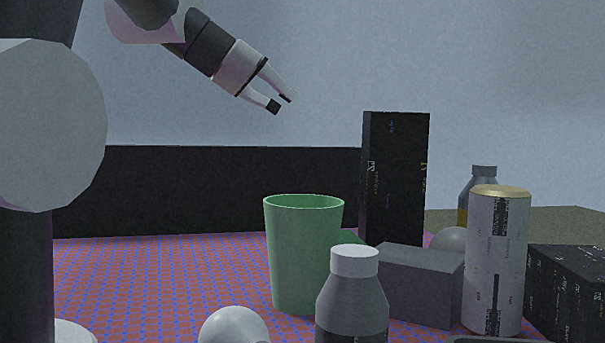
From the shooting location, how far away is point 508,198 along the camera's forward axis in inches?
17.36

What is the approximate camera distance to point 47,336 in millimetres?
336

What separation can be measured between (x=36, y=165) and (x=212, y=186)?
0.579 meters

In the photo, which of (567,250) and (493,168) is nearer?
(567,250)

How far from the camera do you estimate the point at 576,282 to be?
41.7 cm

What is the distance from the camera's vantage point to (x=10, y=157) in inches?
10.92

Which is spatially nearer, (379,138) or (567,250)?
(567,250)

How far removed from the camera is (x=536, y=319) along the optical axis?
0.485 metres

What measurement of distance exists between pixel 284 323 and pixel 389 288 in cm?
10.6

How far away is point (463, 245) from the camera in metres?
0.579

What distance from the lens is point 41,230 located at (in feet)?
1.057

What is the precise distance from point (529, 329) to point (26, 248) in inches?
16.95

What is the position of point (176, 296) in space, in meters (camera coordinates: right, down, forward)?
(-0.132, 0.131, 0.542)

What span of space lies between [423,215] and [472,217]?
18.9 cm

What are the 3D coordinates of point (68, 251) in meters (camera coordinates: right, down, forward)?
(-0.314, 0.107, 0.694)

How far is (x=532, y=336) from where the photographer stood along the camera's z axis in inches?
18.48
